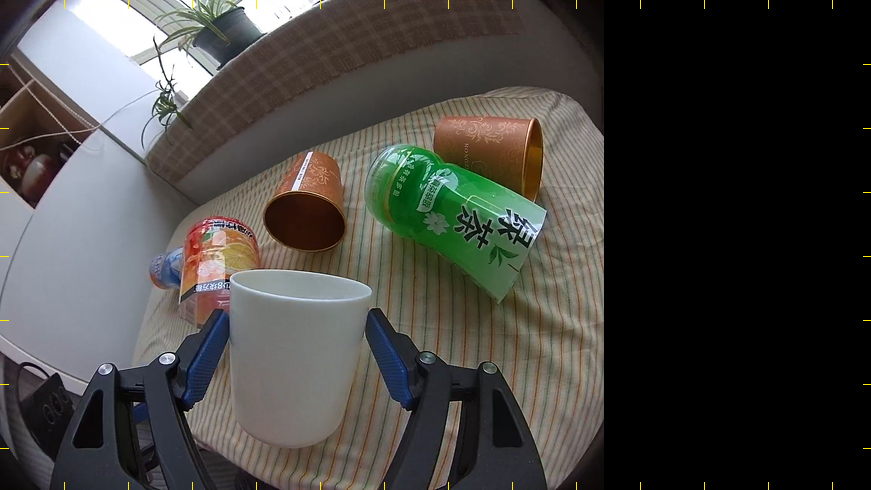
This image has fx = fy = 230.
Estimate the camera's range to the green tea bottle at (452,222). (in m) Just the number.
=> 0.103
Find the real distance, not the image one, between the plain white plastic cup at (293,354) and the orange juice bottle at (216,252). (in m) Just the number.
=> 0.138
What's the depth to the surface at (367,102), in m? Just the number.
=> 0.329
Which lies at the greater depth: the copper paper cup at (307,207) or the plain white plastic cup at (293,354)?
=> copper paper cup
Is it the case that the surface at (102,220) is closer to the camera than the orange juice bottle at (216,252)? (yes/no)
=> no
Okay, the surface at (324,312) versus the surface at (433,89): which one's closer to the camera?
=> surface at (324,312)
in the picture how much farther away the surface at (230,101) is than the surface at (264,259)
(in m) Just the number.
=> 0.108
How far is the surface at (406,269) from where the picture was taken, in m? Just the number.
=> 0.160
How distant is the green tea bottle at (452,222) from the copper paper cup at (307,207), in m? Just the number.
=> 0.142
